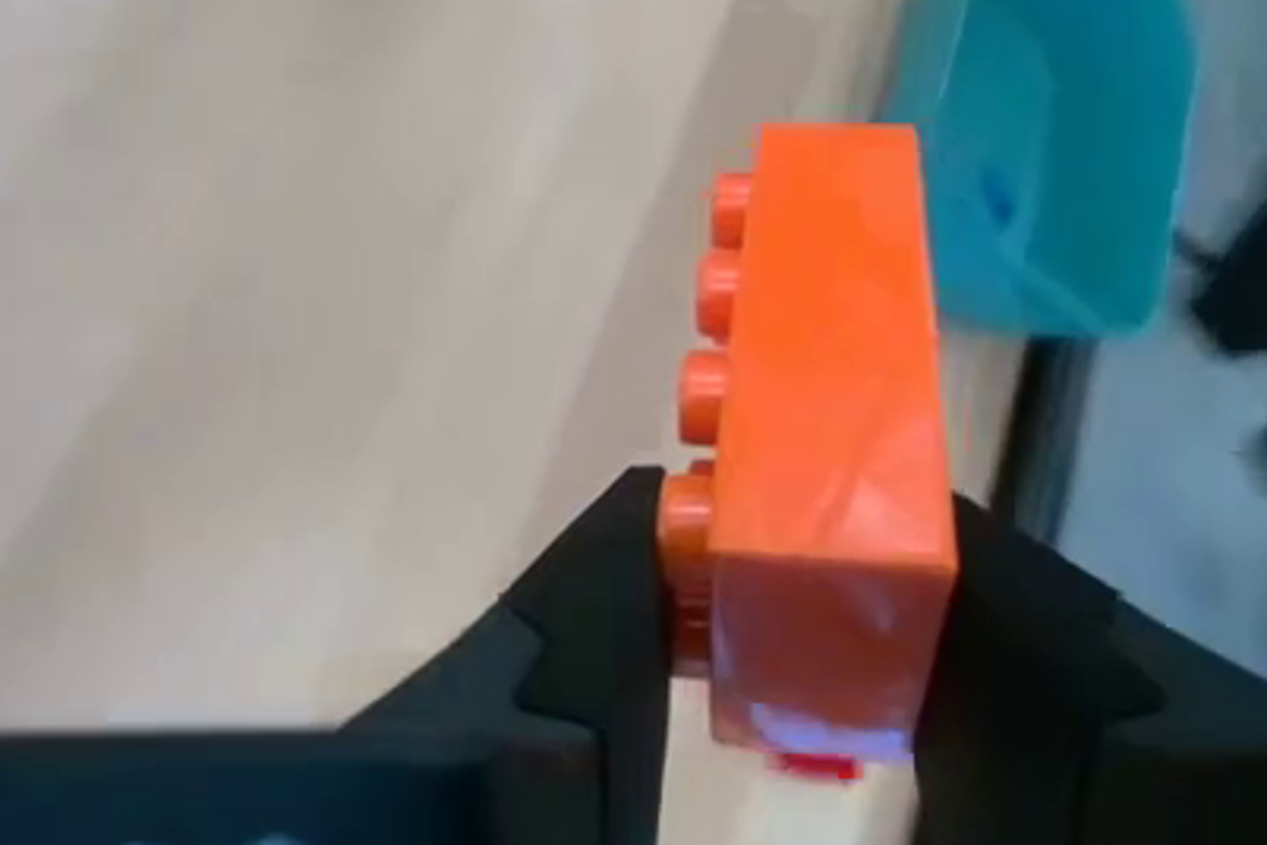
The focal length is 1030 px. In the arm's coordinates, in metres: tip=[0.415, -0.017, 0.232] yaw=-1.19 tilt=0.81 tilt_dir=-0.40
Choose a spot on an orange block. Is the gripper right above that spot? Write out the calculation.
Orange block: pixel (827, 439)
Going straight down, the gripper lands at: (204, 543)
Error right in the picture ≈ -0.012 m (measured parallel to the ground, though from here the point appears right of the landing spot)
Error up in the picture ≈ 0.008 m
Picture right, in the arm's axes = (cos(yaw), sin(yaw)) = (cos(-1.19), sin(-1.19)) = (0.372, -0.928)
Picture up, in the arm's axes = (-sin(yaw), cos(yaw)) = (0.928, 0.372)
Move = error right × picture right + error up × picture up = -0.012 × (0.372, -0.928) + 0.008 × (0.928, 0.372) = (0.003, 0.014) m
Goal = tip + move = (0.415, -0.017) + (0.003, 0.014) = (0.418, -0.003) m
Distance to move = √(0.003² + 0.014²) = 0.014 m
Lined up (within 0.02 m)? 0.014 < 0.02, so yes
